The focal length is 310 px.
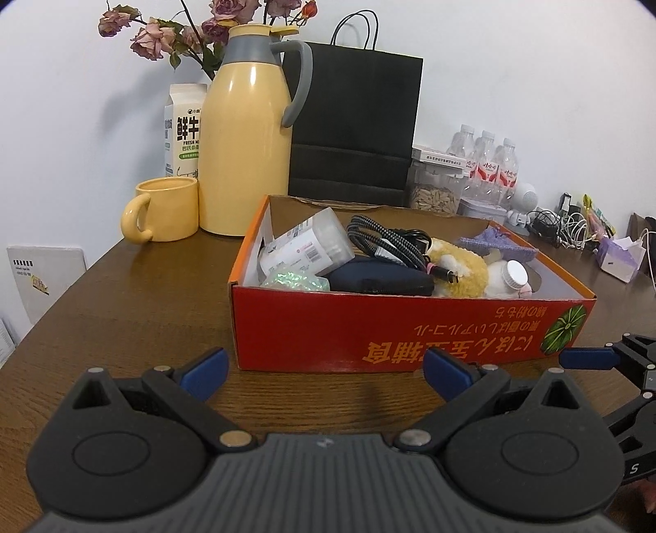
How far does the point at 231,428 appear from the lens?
0.063 m

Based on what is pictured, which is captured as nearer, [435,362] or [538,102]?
[435,362]

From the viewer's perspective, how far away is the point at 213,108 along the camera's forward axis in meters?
0.344

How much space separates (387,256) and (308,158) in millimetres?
328

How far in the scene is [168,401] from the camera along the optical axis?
0.234ft

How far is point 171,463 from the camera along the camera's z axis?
47mm

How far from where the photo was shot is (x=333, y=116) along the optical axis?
0.492 meters

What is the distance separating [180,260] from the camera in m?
0.344

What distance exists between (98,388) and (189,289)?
0.230 meters

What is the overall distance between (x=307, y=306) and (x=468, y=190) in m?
0.593

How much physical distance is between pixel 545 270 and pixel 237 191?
402 mm

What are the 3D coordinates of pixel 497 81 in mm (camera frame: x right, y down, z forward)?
(416, -468, 549)

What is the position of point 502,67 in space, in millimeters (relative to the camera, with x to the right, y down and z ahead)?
(432, -506, 531)

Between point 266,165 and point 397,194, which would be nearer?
point 266,165

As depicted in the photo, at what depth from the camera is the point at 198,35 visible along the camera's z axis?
0.375m

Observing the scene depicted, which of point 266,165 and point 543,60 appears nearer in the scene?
point 266,165

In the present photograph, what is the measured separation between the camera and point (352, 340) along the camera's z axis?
194 millimetres
